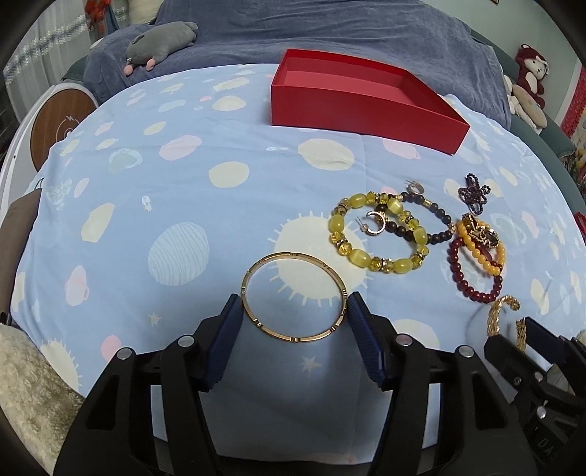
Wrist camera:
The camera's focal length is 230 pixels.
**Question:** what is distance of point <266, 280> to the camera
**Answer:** 133 millimetres

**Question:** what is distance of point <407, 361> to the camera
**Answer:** 62 millimetres

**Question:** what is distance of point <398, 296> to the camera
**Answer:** 130 millimetres

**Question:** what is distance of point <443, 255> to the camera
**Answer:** 148 millimetres

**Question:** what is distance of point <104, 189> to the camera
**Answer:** 171 millimetres

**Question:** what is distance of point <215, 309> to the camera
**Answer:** 121 millimetres

